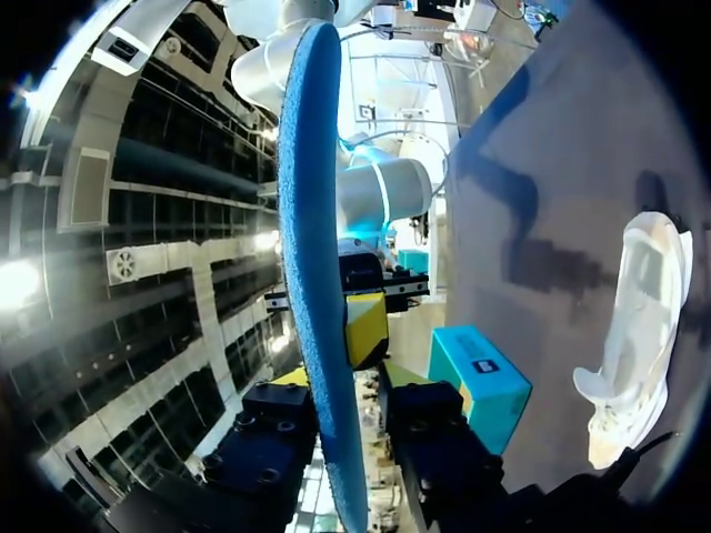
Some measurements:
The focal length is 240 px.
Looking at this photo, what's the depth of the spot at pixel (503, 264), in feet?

Roughly 1.6 feet.

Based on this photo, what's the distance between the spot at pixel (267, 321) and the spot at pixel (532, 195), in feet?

Around 27.7 feet.

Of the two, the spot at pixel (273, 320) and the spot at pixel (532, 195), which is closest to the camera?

The nearer one is the spot at pixel (532, 195).

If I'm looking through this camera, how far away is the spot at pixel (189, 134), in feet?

It's roughly 12.5 feet from the lens.

